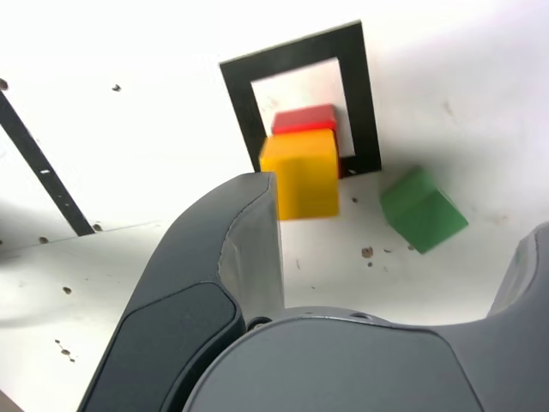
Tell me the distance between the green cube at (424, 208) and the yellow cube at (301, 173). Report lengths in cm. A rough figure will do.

About 10 cm, straight-line.

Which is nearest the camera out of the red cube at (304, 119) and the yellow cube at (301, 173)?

The yellow cube, it seems.

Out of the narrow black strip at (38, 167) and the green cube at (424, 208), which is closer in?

It's the green cube.

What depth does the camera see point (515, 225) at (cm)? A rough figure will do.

Looks like 27 cm.

